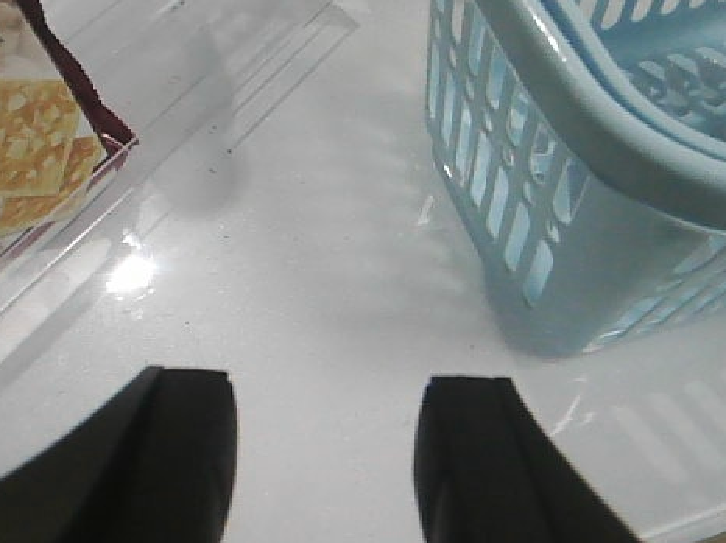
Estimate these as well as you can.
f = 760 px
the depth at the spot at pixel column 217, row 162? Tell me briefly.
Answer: About 0.410 metres.
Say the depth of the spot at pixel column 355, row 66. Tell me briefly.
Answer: Somewhere near 0.449 metres.
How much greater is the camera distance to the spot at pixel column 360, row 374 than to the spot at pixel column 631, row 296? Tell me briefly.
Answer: About 0.067 metres.
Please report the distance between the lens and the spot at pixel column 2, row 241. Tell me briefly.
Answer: 0.343 metres, roughly.
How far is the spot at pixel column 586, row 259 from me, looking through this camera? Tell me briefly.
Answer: Looks like 0.283 metres.
